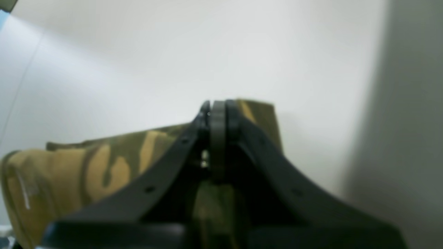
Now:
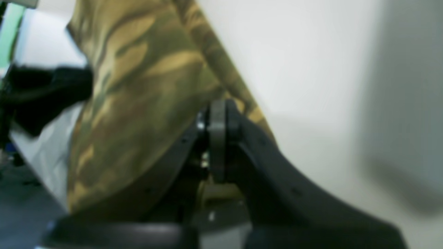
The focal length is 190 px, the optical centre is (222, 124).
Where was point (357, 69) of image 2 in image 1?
[334, 168]
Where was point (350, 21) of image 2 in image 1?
[330, 130]
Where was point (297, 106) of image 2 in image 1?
hidden
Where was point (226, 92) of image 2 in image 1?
hidden
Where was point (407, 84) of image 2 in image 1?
[367, 186]
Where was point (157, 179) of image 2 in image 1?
on the gripper
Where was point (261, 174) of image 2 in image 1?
on the gripper
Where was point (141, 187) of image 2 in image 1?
on the gripper
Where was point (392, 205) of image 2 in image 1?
out of view
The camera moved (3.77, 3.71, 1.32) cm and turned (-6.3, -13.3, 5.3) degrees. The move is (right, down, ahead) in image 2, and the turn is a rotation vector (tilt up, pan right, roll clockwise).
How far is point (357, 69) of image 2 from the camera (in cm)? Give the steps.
Match in image 1: (334, 168)
Lens distortion: small
Corrected for the turn = (334, 168) rotated by (6.3, 13.3, -5.3) degrees = (405, 138)
Parallax in y = 138 − 69 = 69 px
Pixels from centre = 138 − 124 = 14 px
Depth = (focal length × move down − pixels from centre × move ahead) ÷ parallax = (190 × 3.71 − 14 × 1.32) ÷ 69 = (704.9 − 18.48) ÷ 69 = 686.42 ÷ 69 = 9.9 cm
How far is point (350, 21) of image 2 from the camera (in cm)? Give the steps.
Match in image 1: (330, 130)
Lens distortion: small
Corrected for the turn = (330, 130) rotated by (6.3, 13.3, -5.3) degrees = (399, 94)
Parallax in y = 94 − 21 = 73 px
Pixels from centre = 94 − 124 = -30 px
Depth = (focal length × move down − pixels from centre × move ahead) ÷ parallax = (190 × 3.71 − (-30) × 1.32) ÷ 73 = (704.9 − (-39.6)) ÷ 73 = 744.5 ÷ 73 = 10.2 cm
